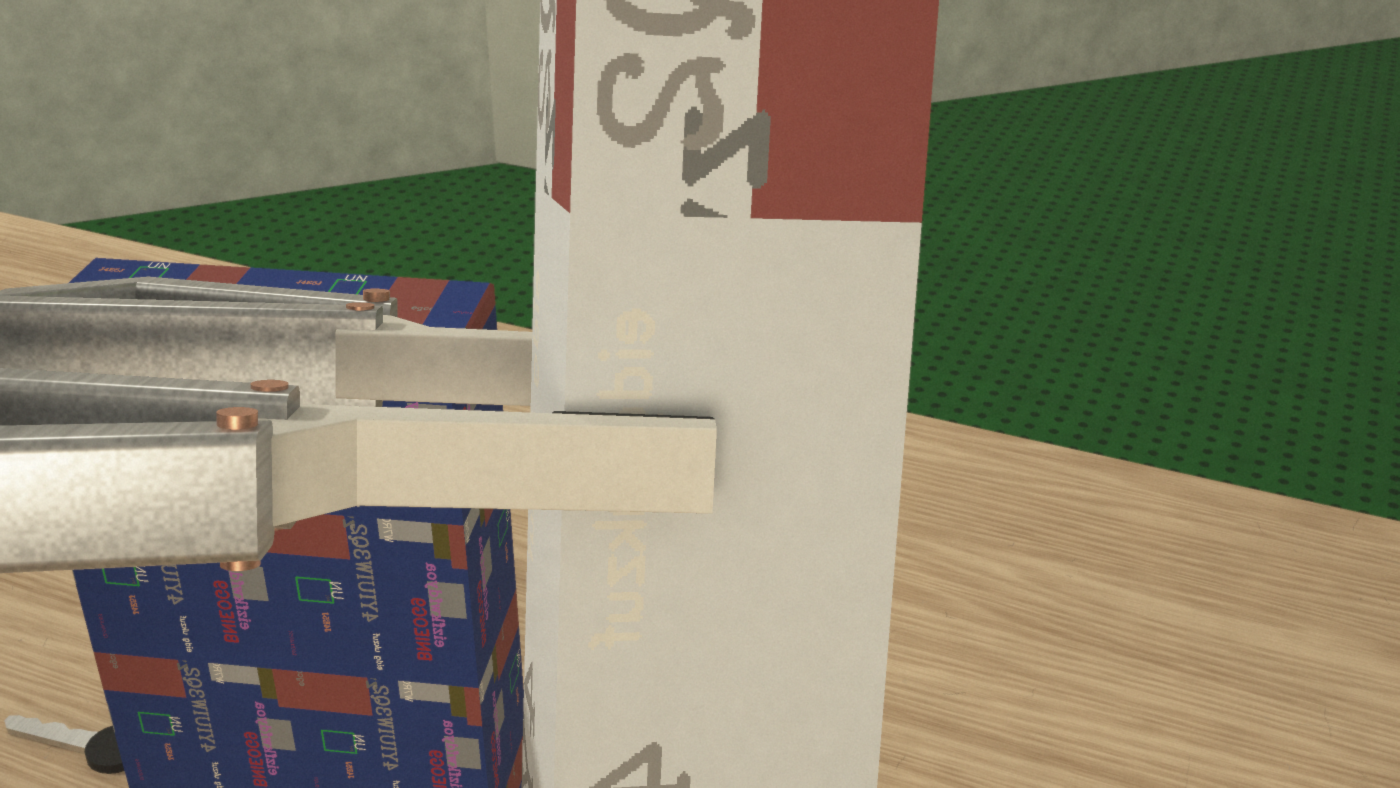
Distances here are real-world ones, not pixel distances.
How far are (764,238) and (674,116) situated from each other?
1.9 centimetres

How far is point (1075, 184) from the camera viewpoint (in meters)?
2.951

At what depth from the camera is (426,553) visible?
362 mm

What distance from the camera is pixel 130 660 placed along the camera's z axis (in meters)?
0.394

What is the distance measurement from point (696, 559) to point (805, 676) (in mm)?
24

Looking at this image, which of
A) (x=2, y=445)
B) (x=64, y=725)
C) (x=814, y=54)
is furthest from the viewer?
(x=64, y=725)

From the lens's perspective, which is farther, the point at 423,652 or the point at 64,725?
the point at 64,725

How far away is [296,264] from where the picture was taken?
8.641 ft

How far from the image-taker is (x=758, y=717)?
0.209 m

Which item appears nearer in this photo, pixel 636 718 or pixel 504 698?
pixel 636 718

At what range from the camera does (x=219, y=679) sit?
393 millimetres

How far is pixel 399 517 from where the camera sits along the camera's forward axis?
14.09 inches

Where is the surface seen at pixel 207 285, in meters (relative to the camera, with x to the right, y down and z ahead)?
(-0.086, -0.019, 0.265)

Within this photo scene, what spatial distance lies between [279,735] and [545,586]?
216 millimetres

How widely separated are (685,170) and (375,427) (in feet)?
0.164

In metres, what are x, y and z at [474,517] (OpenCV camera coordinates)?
(-0.055, 0.030, 0.366)

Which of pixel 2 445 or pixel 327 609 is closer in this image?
pixel 2 445

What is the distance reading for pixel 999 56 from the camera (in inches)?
131.81

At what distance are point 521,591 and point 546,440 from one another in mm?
384

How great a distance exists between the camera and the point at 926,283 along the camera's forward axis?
2582 mm

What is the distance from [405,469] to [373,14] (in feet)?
9.068

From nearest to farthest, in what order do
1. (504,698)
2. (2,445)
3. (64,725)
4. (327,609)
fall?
(2,445)
(327,609)
(504,698)
(64,725)

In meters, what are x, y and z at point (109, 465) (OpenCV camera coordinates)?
(-0.064, 0.008, 0.163)
